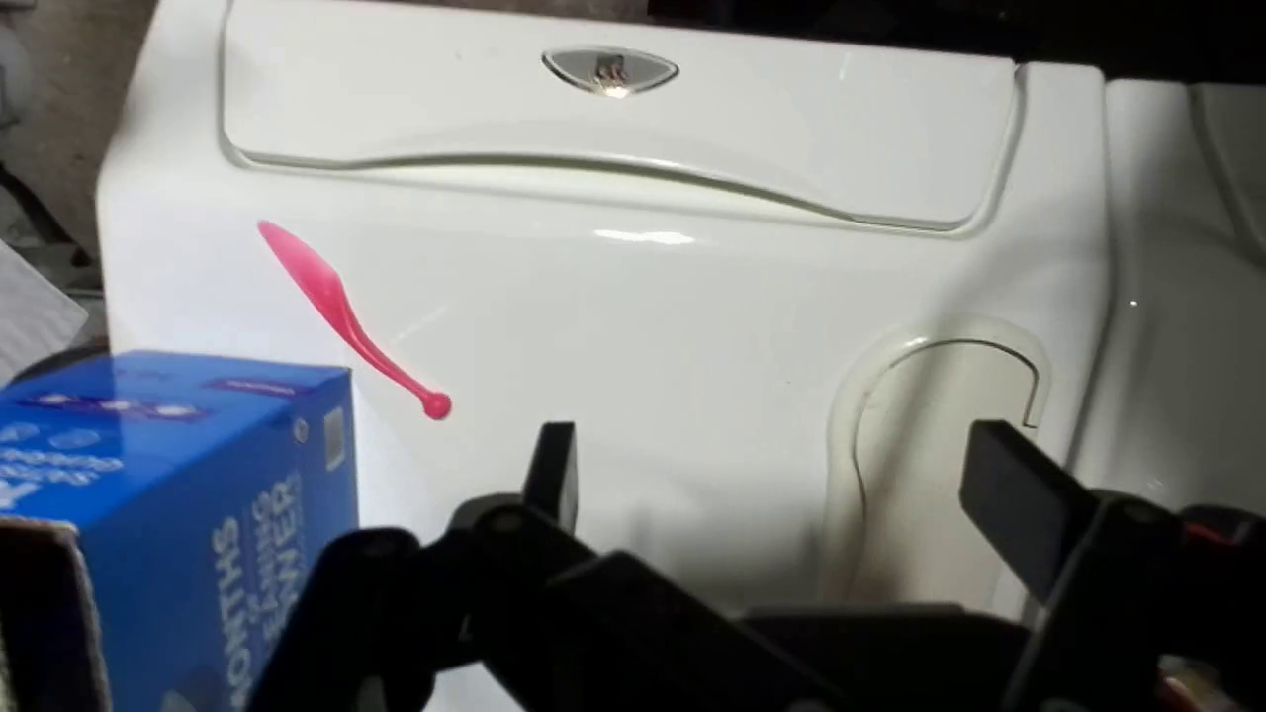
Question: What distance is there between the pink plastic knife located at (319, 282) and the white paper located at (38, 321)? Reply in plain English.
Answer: A string stretched from the pink plastic knife located at (319, 282) to the white paper located at (38, 321) would measure 85.7 centimeters.

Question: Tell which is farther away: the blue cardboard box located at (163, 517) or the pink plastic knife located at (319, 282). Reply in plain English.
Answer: Comparing the blue cardboard box located at (163, 517) with the pink plastic knife located at (319, 282), the object at greater depth is the pink plastic knife.

